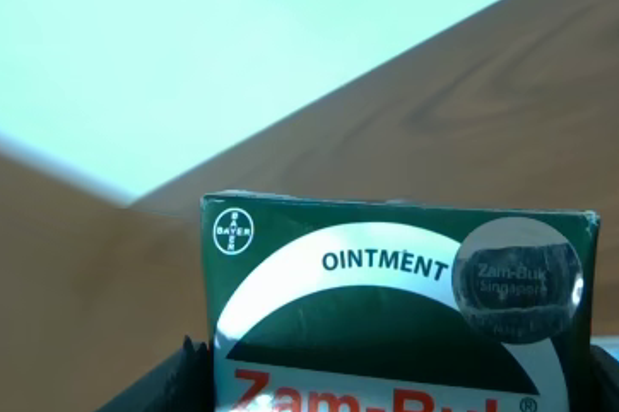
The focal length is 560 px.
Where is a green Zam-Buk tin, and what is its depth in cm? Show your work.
Pixel: (400, 310)
Edge pixels: (212, 343), (587, 343)
Size in pixels = 587 - 212 = 375 px
Actual size: about 5.5 cm
Depth = focal length * actual size / size in pixels = 560 * 5.5 / 375 = 8.2 cm
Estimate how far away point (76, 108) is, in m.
0.757
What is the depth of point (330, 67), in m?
0.623
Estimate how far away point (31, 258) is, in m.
0.906
